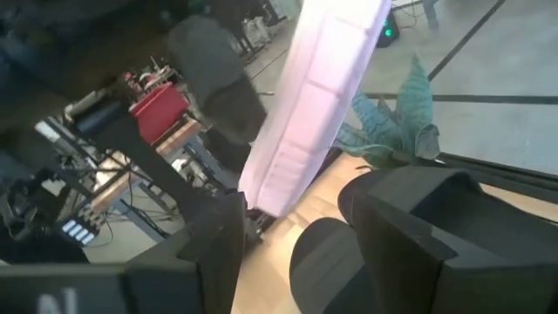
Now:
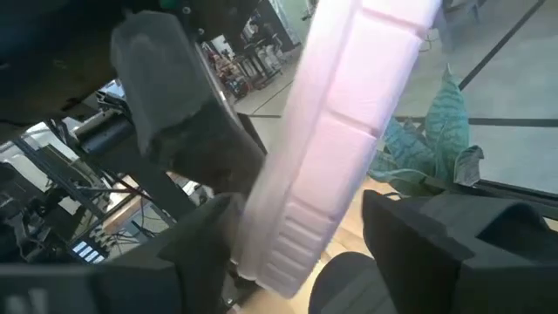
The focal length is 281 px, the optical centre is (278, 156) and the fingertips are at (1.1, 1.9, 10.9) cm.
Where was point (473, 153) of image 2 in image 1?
[430, 130]
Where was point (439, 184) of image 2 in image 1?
[405, 158]
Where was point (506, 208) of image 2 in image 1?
[449, 176]
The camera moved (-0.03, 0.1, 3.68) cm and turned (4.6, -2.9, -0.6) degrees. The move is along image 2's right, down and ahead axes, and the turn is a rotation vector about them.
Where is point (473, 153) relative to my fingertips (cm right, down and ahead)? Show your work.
Same point in image 1: (430, 130)
Lens distortion: small
Corrected for the turn = (430, 130) rotated by (-4.6, 2.9, 0.6) degrees = (448, 154)
Parallax in x = 448 - 473 = -25 px
Pixels from centre = 448 - 278 = 170 px
Depth = (focal length * move right - pixels from centre * move ahead) / parallax = (281 * (-0.03) - 170 * 3.68) / (-25) = (-8.43 - 625.6) / (-25) = -634.03 / (-25) = 25.4 cm
Right of the camera ≈ 17.9 cm
Down from the camera ≈ -0.3 cm
Offset = (right, down, depth) - fingertips = (17.9, -0.3, 25.4) - (1.1, 1.9, 10.9) = (16.8, -2.2, 14.5) cm
If I closed now, would that point be between the fingertips? no
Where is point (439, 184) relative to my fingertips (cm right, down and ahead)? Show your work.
Same point in image 1: (405, 158)
Lens distortion: small, but there's too little parallax to triangulate reliably
Estimated depth ≈ 28.3 cm
Right of the camera ≈ 16.4 cm
Down from the camera ≈ 2.9 cm
Offset = (right, down, depth) - fingertips = (16.4, 2.9, 28.3) - (1.1, 1.9, 10.9) = (15.3, 1.0, 17.4) cm
If I closed now, would that point be between the fingertips? no
